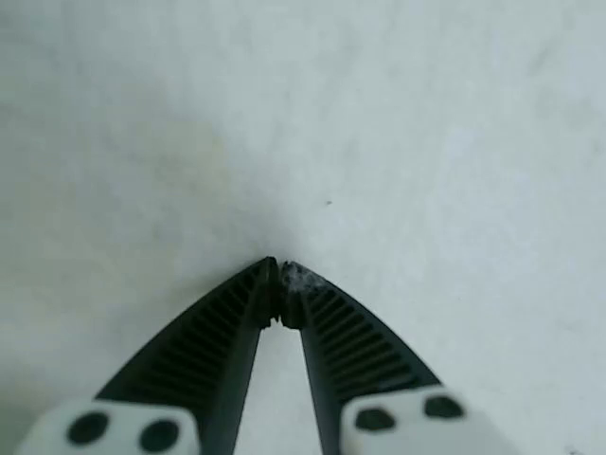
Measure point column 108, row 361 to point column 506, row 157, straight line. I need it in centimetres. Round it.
Approx. 15 cm.
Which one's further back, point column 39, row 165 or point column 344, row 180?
Point column 344, row 180.
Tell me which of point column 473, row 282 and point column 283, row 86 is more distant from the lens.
Point column 473, row 282.
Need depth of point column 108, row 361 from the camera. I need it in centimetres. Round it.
Approx. 13 cm.
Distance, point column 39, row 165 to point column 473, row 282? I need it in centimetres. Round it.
Approx. 15 cm.
